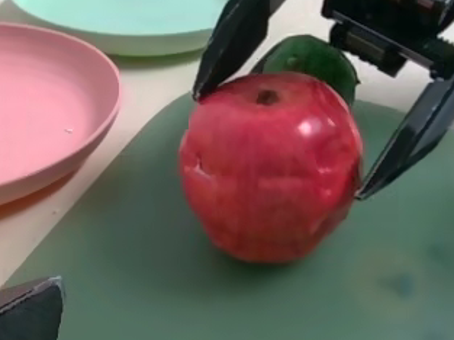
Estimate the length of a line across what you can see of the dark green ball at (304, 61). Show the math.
True size ~ 4.6 cm
Edges: (270, 50), (358, 80)
Size in the image = sqrt((358 - 270)**2 + (80 - 50)**2) = 93 px
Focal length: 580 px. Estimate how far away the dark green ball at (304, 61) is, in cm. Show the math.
Distance = focal length * true size / size in the image = 580 * 4.6 / 93 = 28.7 cm
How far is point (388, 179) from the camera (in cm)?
20.8
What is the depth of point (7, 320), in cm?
7.7
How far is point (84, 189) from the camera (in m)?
0.287
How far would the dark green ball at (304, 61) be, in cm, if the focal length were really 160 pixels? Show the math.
Distance = focal length * true size / size in the image = 160 * 4.6 / 93 = 7.9 cm
